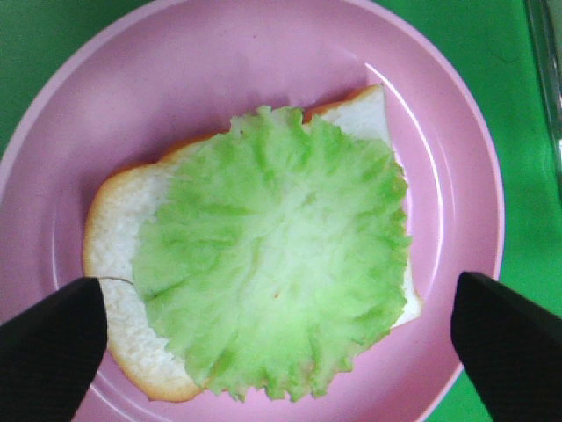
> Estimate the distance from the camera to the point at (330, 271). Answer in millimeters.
~181 mm
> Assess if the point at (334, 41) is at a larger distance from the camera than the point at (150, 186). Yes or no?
yes
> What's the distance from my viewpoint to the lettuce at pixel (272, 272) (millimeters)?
~174 mm
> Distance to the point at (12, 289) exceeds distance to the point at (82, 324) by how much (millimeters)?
~40 mm
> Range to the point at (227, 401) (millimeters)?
~194 mm
